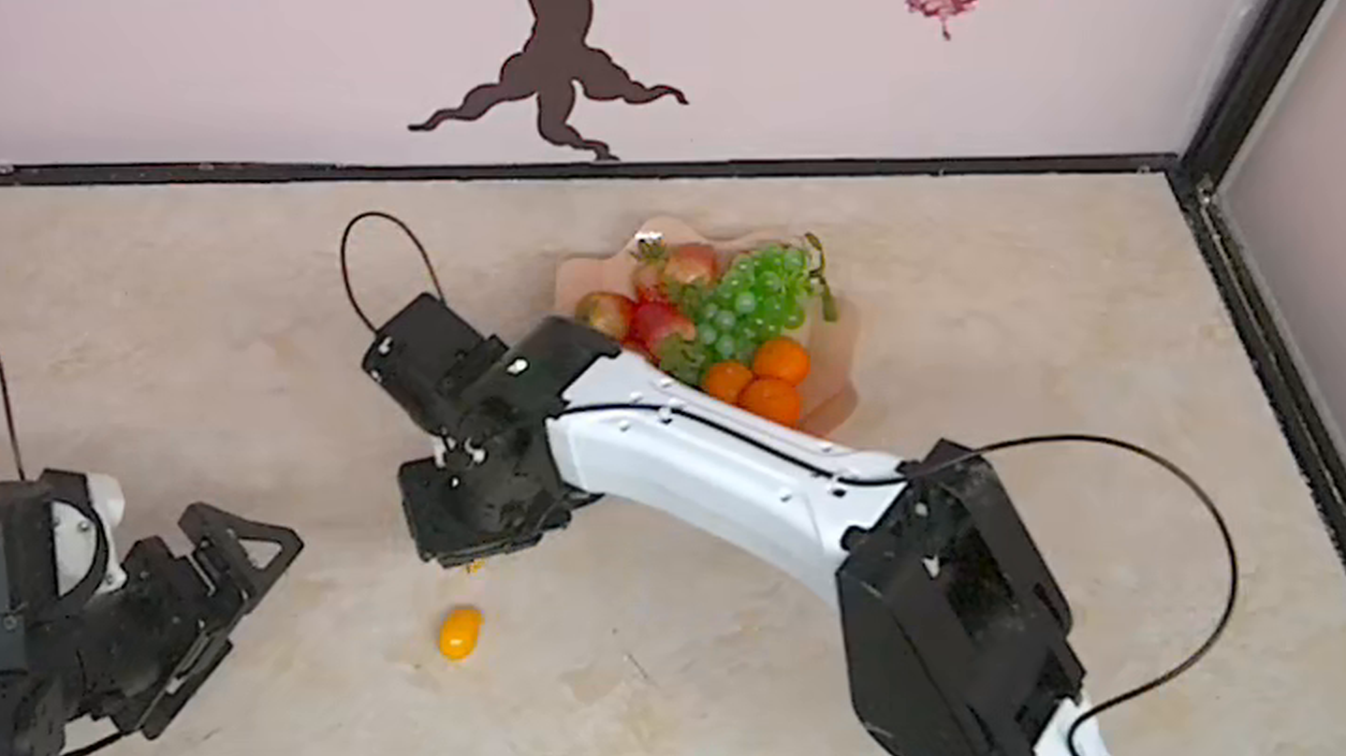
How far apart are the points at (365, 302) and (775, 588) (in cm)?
40.8
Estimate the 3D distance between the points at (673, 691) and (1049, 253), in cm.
53.1
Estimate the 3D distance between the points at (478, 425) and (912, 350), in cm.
53.7
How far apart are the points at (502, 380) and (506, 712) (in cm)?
30.9
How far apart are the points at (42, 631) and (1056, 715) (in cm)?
48.7
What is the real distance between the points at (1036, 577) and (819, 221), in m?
0.623
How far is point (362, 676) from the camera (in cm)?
93.2
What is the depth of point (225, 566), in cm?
73.1
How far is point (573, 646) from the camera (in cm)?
94.4
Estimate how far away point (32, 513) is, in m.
0.656
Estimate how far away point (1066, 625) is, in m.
0.618
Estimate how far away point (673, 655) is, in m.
0.944
